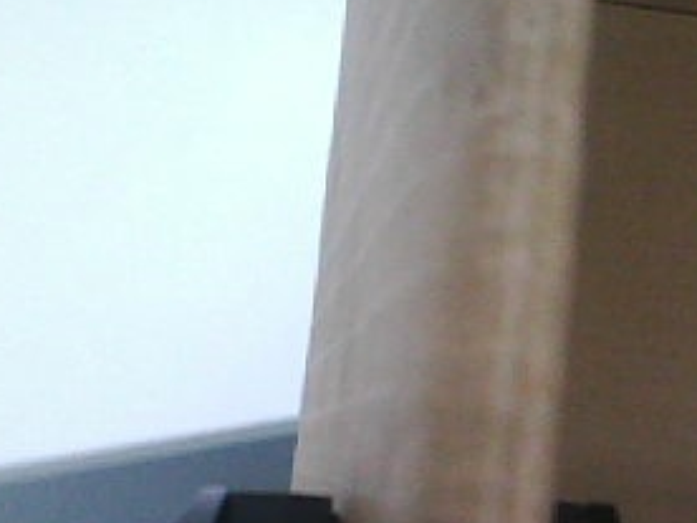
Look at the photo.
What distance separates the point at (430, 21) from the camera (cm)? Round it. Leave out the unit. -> 11
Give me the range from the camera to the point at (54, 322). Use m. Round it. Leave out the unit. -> 0.48
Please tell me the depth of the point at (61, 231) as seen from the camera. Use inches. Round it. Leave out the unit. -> 19
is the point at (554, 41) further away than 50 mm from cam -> Yes.
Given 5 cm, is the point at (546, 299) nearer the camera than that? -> No.
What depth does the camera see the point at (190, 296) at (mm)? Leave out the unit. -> 494
